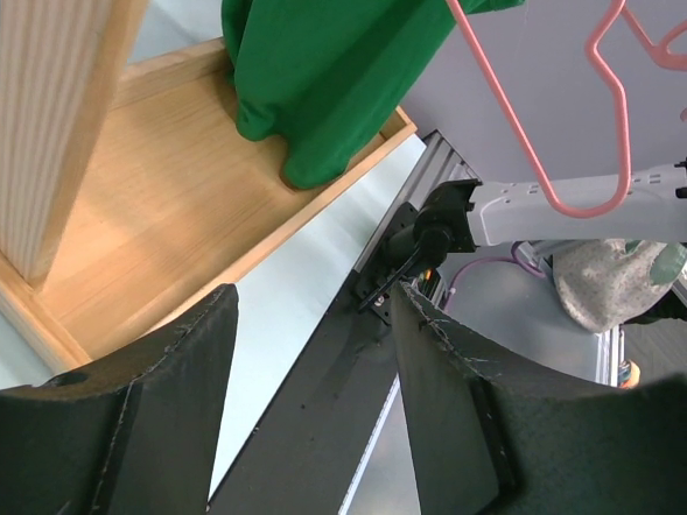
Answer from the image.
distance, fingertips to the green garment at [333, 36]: 14.1 in
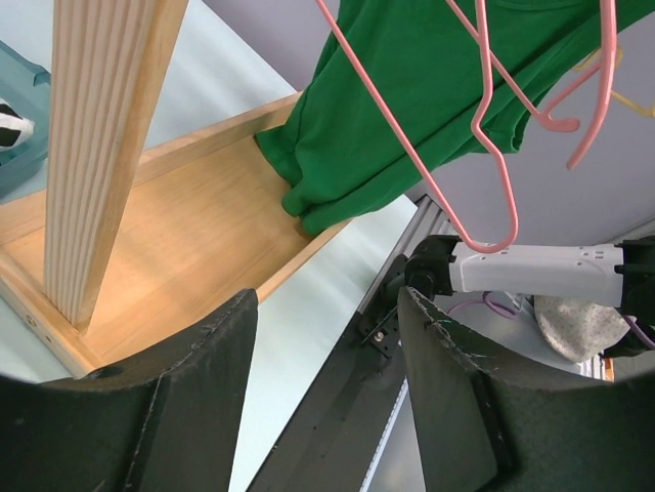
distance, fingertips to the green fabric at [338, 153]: 16.6 in
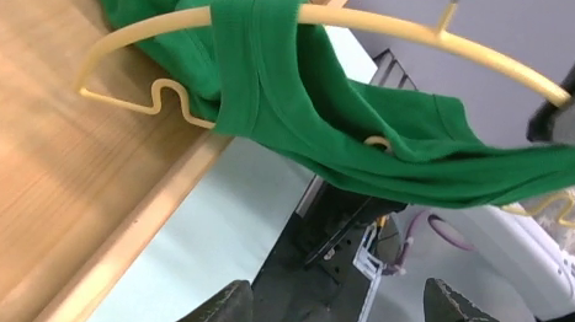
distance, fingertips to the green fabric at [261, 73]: 6.5 in
